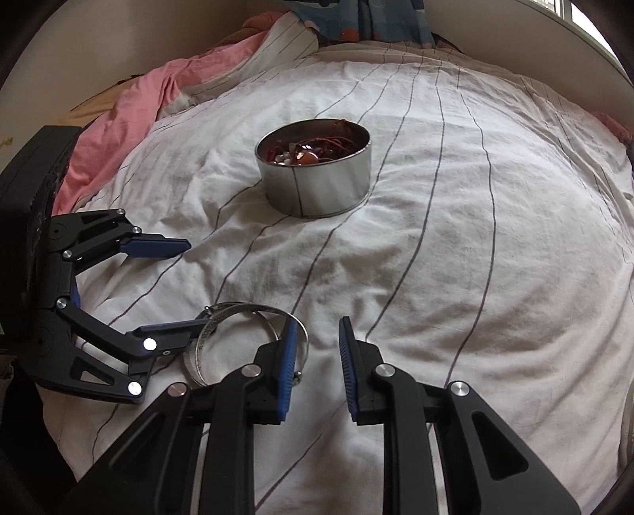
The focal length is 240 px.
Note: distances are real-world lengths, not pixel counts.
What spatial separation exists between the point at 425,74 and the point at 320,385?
26.23 inches

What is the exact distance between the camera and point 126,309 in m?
0.143

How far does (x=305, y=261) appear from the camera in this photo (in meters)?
0.153

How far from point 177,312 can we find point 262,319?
0.212 ft

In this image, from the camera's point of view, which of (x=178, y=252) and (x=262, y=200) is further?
(x=262, y=200)

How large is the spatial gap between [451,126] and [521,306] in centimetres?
25.8

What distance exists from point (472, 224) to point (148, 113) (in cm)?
53.9

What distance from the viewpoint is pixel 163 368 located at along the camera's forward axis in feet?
0.404

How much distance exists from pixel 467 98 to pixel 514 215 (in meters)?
0.399

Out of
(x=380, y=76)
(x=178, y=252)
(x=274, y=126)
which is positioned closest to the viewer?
(x=178, y=252)

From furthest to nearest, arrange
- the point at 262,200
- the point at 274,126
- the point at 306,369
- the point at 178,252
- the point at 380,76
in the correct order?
the point at 380,76, the point at 274,126, the point at 262,200, the point at 178,252, the point at 306,369

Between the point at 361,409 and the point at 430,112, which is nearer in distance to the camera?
the point at 361,409

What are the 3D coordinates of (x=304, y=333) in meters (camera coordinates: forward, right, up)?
(0.136, -0.008, -0.038)

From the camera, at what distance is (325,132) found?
0.706ft

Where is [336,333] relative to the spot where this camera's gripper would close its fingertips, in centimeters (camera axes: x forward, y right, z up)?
(0.5, 0.9, -0.1)

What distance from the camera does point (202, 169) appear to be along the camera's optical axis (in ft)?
0.692

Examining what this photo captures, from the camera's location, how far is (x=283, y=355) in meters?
0.092

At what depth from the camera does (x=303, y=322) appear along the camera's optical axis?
0.140 metres

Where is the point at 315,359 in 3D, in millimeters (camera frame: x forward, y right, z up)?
(127, -2, -51)

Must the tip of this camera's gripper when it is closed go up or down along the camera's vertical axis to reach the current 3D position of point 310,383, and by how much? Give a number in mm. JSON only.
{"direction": "down", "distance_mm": 26}

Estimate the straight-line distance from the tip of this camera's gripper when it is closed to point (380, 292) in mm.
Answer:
43

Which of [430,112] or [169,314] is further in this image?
[430,112]

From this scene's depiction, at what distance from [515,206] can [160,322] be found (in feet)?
0.969

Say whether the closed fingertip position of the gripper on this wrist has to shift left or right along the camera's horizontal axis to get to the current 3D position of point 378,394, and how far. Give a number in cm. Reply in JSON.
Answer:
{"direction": "right", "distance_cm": 1.9}

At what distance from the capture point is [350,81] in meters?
0.395

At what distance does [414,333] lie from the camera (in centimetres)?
12.7

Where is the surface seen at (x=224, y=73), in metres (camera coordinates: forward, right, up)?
(0.429, -0.232, 0.475)
